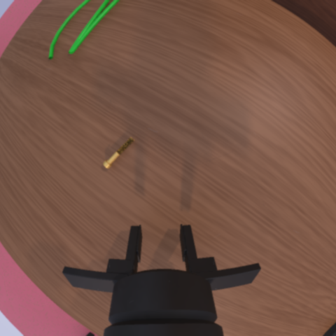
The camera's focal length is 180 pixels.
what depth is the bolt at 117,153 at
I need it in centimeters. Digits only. 15.6
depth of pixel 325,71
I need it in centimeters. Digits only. 13.0
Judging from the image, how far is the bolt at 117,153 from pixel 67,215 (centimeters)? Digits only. 9.5
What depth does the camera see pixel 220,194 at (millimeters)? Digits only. 151
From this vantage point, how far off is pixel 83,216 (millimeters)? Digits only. 170
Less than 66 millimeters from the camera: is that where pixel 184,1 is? no
